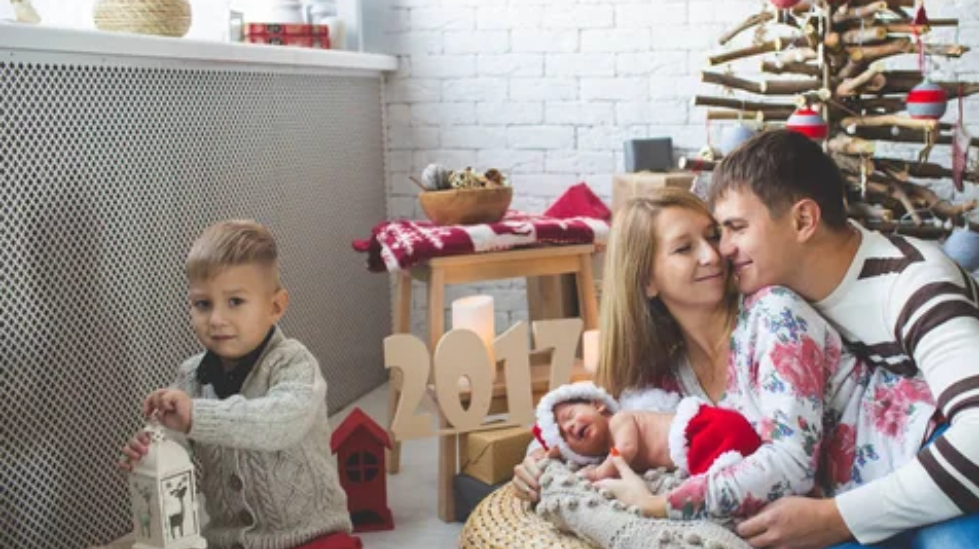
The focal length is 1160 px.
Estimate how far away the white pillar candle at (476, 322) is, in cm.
274.2
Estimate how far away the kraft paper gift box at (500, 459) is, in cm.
260.0
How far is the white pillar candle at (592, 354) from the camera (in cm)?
271.9
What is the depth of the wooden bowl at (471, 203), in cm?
294.5
